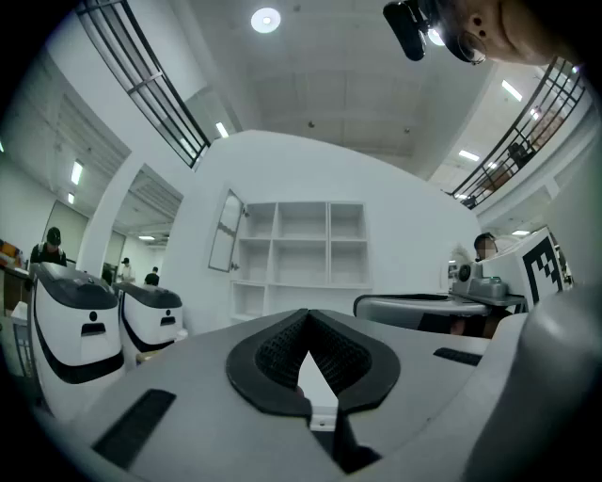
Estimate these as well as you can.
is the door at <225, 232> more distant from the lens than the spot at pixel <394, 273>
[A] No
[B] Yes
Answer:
A
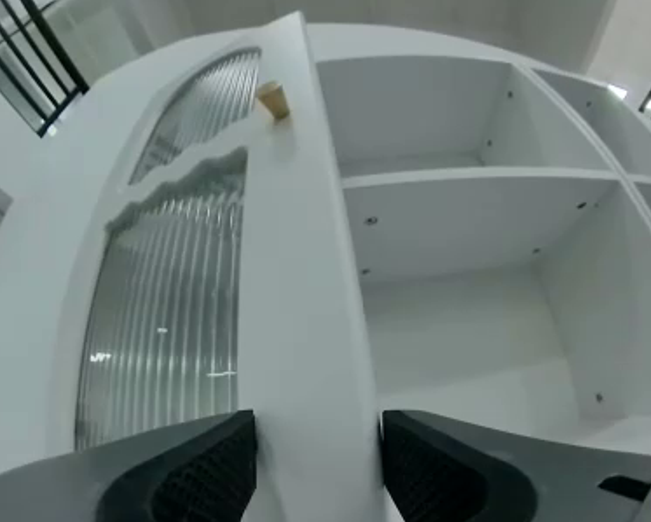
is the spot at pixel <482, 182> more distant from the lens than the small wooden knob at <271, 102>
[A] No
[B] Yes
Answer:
B
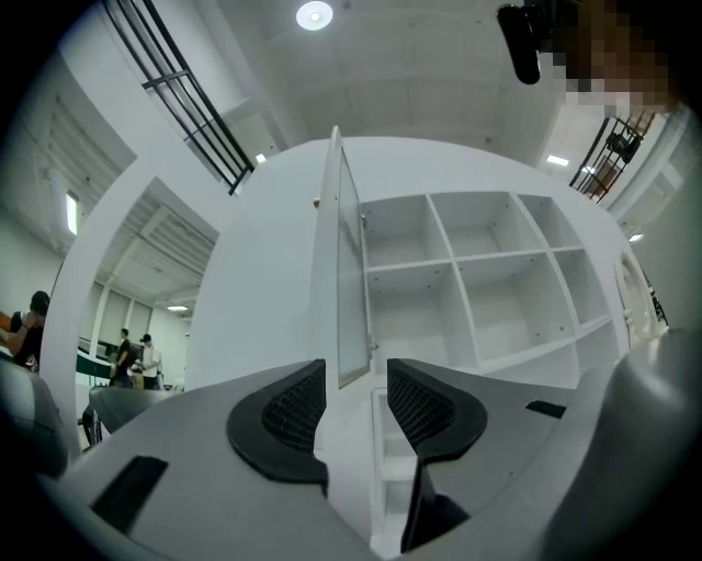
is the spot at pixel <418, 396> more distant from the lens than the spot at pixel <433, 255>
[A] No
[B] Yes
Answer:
A
